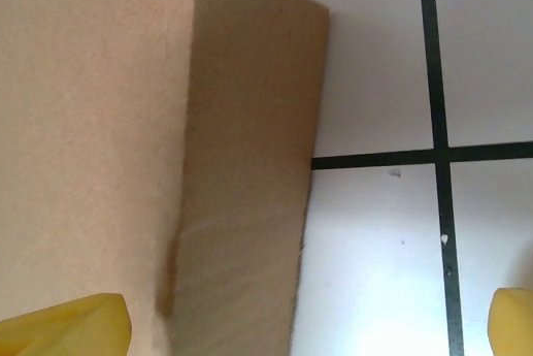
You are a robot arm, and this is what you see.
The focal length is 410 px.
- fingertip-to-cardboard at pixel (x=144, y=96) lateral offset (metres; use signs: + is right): -0.040
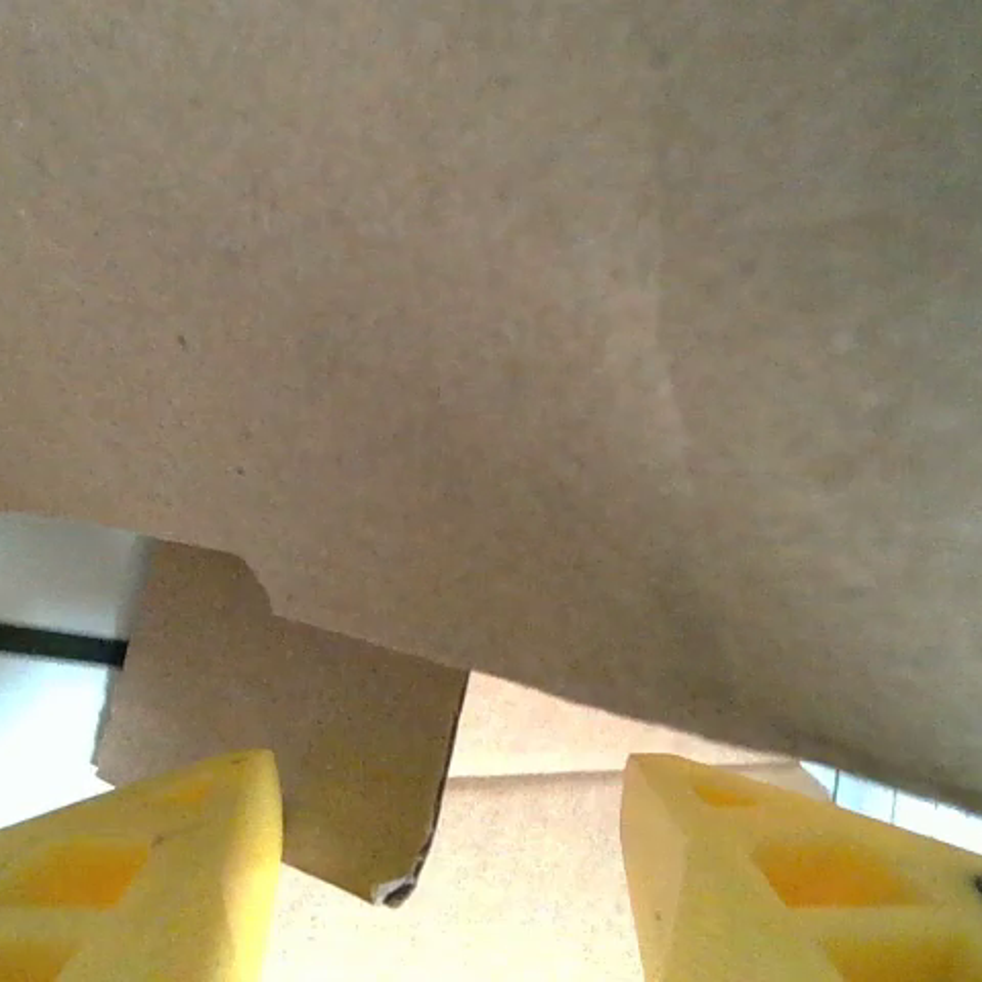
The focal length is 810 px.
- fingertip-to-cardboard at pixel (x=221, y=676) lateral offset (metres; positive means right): -0.029
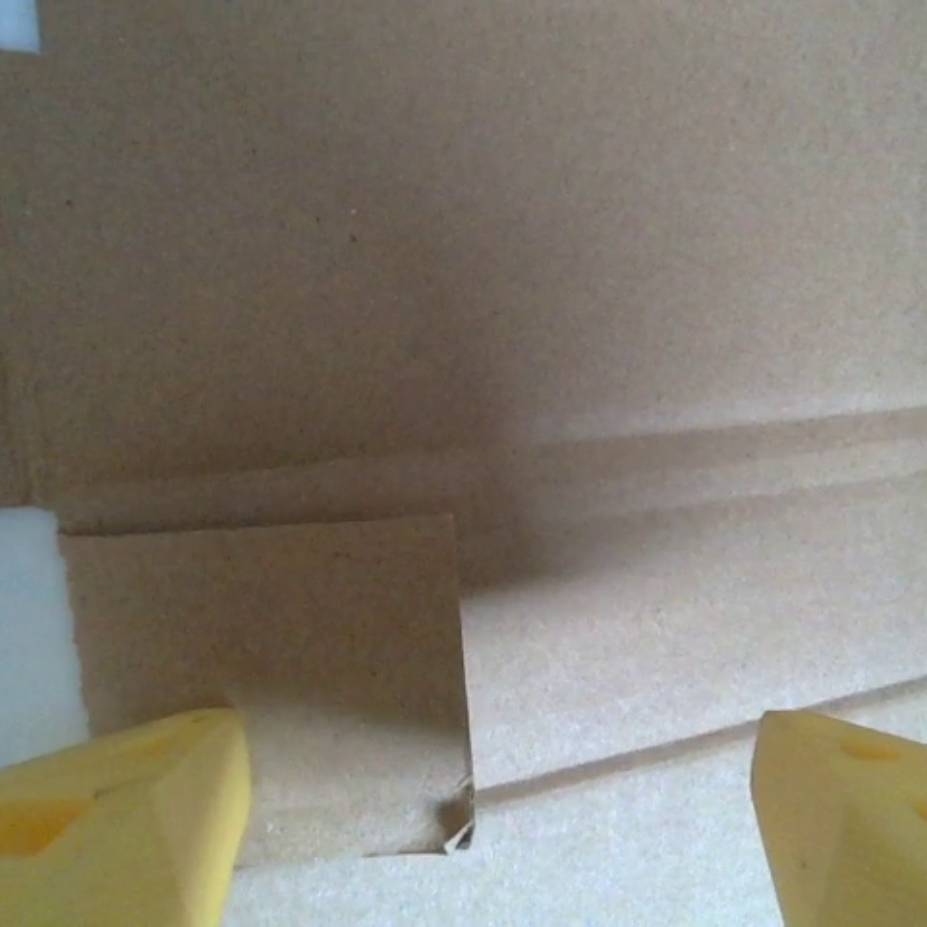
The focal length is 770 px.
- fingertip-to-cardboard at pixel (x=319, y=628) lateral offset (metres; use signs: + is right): -0.023
